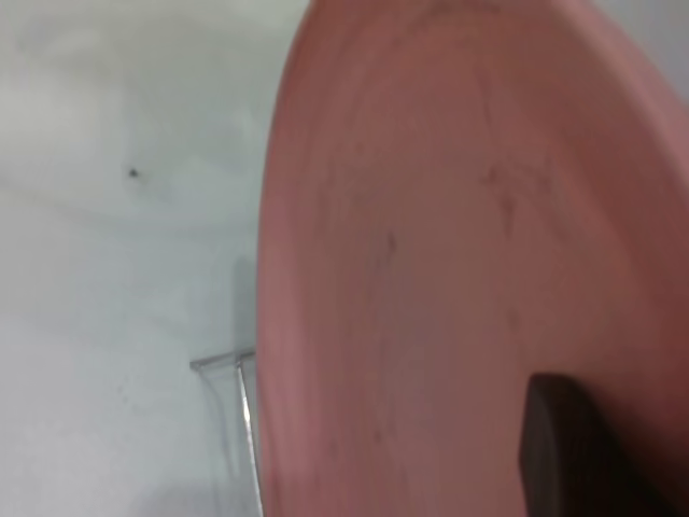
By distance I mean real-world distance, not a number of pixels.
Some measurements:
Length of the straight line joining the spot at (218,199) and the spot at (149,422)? 124 millimetres
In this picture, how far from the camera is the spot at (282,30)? 412 millimetres
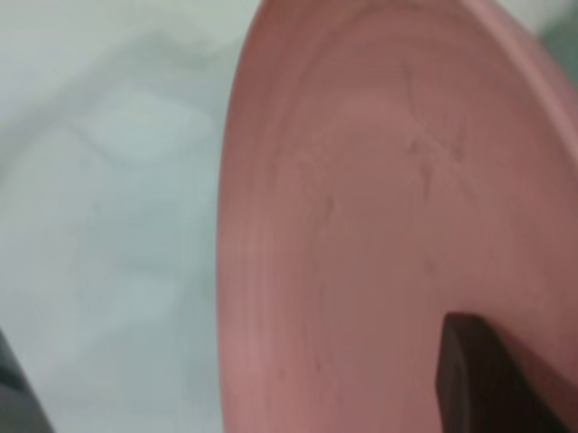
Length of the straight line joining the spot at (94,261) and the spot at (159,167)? 96 millimetres
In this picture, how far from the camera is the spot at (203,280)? 402 millimetres
